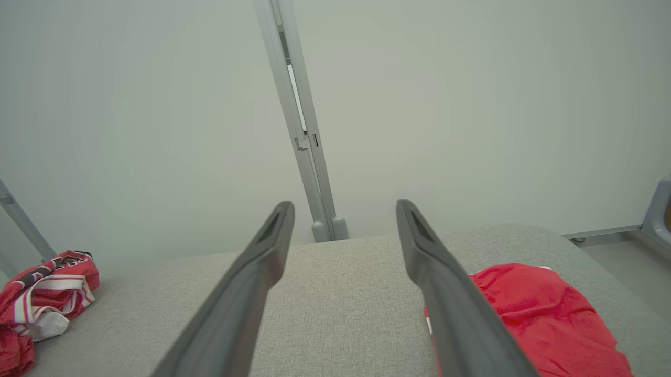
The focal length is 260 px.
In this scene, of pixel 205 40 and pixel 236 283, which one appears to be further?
pixel 205 40

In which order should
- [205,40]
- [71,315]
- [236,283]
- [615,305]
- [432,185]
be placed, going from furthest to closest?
[432,185] > [205,40] > [71,315] > [615,305] > [236,283]

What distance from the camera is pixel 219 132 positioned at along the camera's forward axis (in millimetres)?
586

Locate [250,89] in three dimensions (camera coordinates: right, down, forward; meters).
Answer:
(-0.180, -0.207, 0.547)

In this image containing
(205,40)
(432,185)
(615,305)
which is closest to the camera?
(615,305)

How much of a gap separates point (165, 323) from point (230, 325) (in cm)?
35.6

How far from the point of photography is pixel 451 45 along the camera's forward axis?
1.644ft

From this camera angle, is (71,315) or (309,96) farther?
(309,96)

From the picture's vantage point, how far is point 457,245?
1.221 feet

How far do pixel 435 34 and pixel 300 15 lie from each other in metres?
0.264

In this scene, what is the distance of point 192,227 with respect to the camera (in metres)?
0.698

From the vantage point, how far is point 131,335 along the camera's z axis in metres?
0.313

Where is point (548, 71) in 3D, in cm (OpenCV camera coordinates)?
(43.9, -23.5, 51.2)

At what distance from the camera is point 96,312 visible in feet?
1.170

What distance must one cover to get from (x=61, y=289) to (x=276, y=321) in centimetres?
31.6

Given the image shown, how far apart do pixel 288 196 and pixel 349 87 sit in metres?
0.302

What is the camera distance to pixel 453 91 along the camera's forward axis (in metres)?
0.540

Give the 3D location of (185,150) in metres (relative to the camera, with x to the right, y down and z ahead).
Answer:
(-0.354, -0.085, 0.604)

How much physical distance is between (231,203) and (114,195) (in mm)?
313

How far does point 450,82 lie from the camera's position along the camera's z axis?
1.747ft

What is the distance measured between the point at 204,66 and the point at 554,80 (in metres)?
0.730

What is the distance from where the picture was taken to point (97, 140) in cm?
59.5
